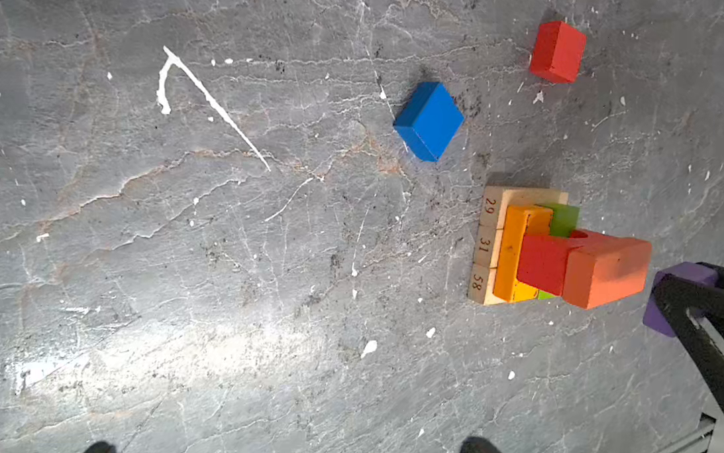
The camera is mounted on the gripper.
depth of the red cube seen at (556, 54) - 0.305m
range to the purple cube seen at (660, 319) - 0.258m
farther from lens, pixel (373, 406) or pixel (471, 400) - pixel (471, 400)
pixel (510, 378) depth (from camera) - 0.386m
pixel (721, 452) distance to camera - 0.743m
pixel (219, 142) or pixel (325, 327) in front - pixel (219, 142)
depth of pixel (67, 121) - 0.155m
